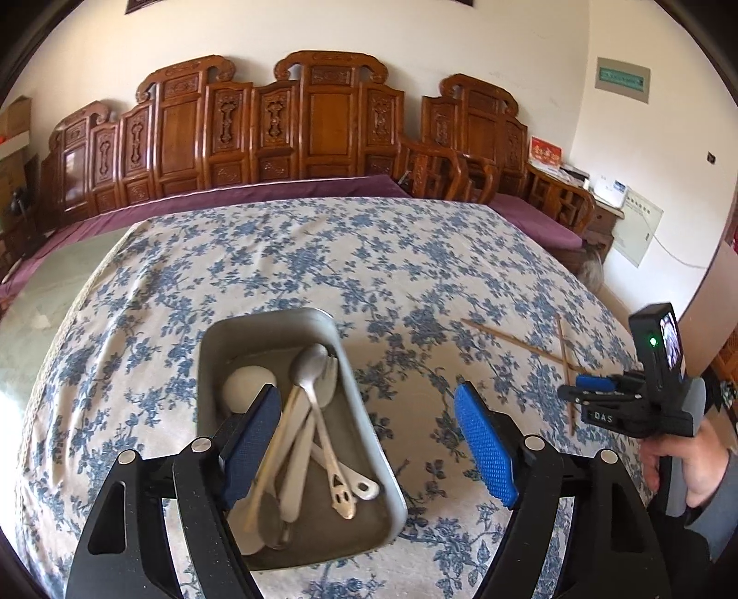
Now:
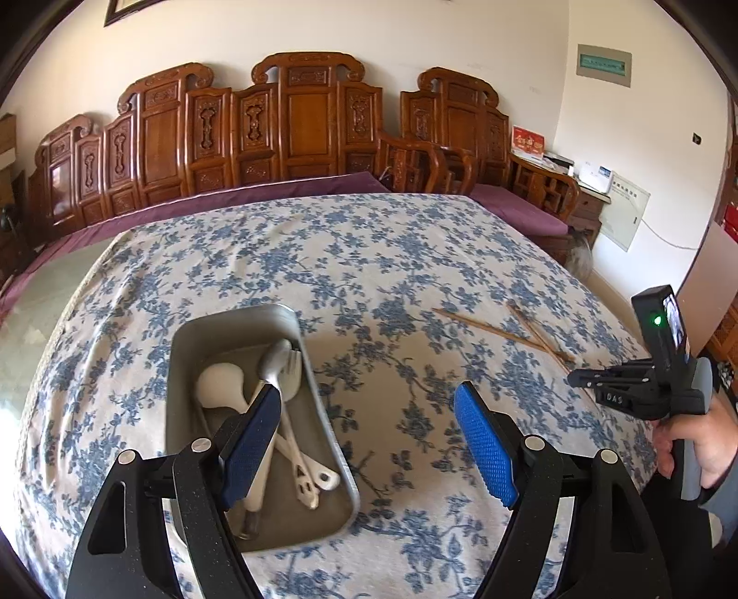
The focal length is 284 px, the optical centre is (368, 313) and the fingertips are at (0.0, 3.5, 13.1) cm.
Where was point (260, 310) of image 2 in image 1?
[294, 313]
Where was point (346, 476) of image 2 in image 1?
[388, 487]
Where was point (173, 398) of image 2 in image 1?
[201, 402]
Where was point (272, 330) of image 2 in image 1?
[305, 334]
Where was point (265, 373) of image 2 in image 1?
[299, 379]
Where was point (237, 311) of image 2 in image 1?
[268, 312]
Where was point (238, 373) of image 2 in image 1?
[269, 377]
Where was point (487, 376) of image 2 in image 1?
[513, 388]
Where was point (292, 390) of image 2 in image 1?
[327, 397]
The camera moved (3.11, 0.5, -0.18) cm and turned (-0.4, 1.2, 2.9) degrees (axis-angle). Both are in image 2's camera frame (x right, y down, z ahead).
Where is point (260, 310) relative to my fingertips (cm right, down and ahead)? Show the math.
In image 1: (294, 313)
Lens distortion: too large to triangulate
Estimated depth ≈ 26.0 cm
Right of the camera ≈ -10.4 cm
Down from the camera ≈ -0.3 cm
Offset = (right, down, depth) - fingertips = (-10.4, -0.3, 26.0) - (0.0, 3.5, 13.1) = (-10.4, -3.8, 12.9) cm
Is that point where the fingertips would close? no
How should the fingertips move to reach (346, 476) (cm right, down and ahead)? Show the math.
In image 1: (388, 487)
Lens distortion: too large to triangulate
Estimated depth ≈ 15.8 cm
Right of the camera ≈ -1.4 cm
Down from the camera ≈ 10.3 cm
Offset = (right, down, depth) - fingertips = (-1.4, 10.3, 15.8) - (0.0, 3.5, 13.1) = (-1.4, 6.8, 2.7) cm
Is that point where the fingertips would close? no
